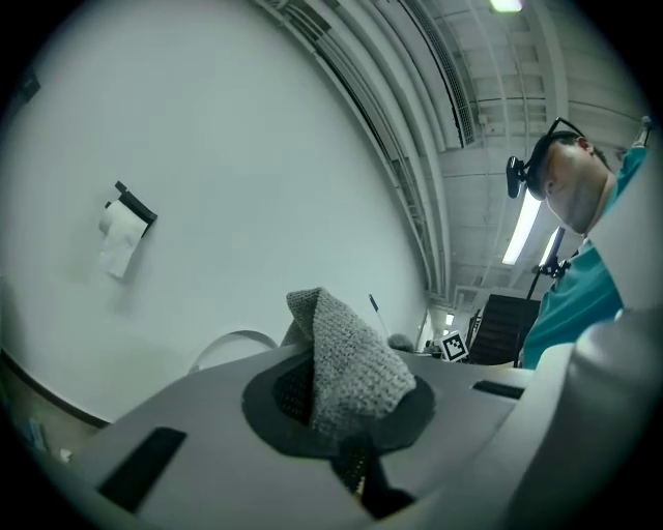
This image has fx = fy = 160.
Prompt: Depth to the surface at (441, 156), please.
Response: 1.22 meters.

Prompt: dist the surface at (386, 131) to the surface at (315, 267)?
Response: 1.34 meters.

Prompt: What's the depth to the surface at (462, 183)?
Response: 1.32 meters.

